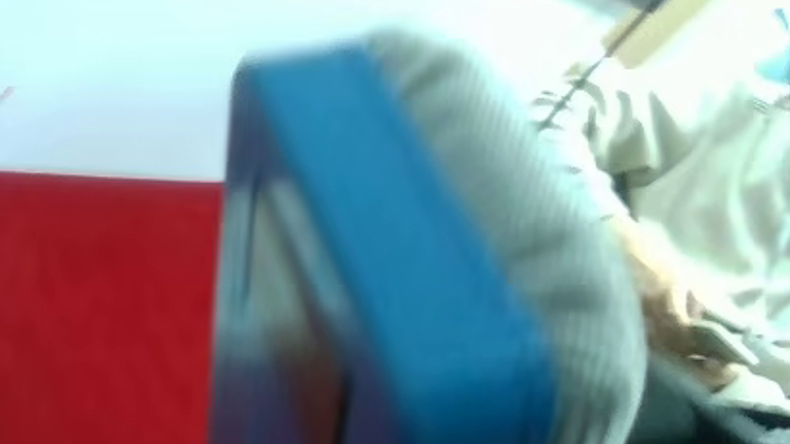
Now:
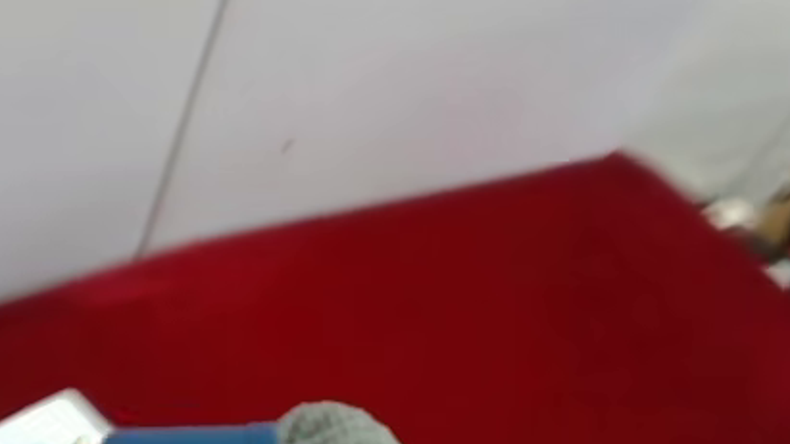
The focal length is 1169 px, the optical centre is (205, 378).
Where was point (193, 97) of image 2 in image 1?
out of view
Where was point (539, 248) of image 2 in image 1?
[194, 250]
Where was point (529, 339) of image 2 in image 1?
[179, 322]
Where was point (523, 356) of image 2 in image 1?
[173, 335]
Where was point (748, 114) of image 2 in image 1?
hidden
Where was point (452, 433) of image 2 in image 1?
[110, 386]
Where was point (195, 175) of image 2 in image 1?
out of view
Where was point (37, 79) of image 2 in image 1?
out of view
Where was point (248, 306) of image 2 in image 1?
out of view
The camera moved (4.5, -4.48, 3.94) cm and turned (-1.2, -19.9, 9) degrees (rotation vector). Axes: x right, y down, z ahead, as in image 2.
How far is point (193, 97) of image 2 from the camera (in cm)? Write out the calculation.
Same point in image 1: out of view, so can't triangulate
Depth ≈ 53.8 cm
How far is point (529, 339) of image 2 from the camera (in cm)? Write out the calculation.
Same point in image 1: (179, 322)
Lens distortion: small
With the camera's turn undone = (179, 322) rotated by (1.2, 19.9, -9) degrees = (586, 265)
Parallax in y = 265 − 339 = -74 px
Pixels from centre = 265 − 378 = -113 px
Depth = (focal length × move down − pixels from centre × move ahead) / parallax = (1169 × (-4.48) − (-113) × 3.94) / (-74) = (-5237.12 − (-445.22)) / (-74) = -4791.9 / (-74) = 64.8 cm
